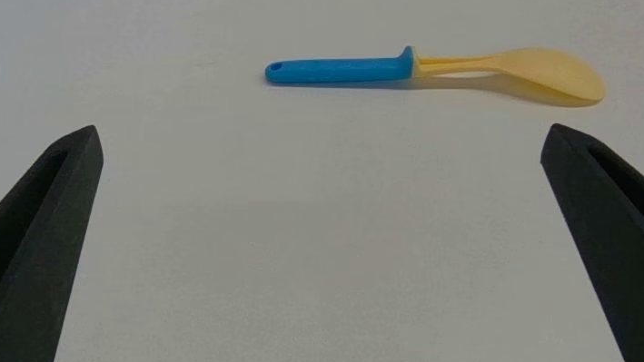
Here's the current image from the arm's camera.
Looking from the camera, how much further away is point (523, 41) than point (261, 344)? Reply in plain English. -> Close to 6.0 in.
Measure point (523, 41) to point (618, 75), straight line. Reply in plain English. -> The distance is about 2.2 in.
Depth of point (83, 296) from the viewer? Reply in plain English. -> Somewhere near 8.3 in.
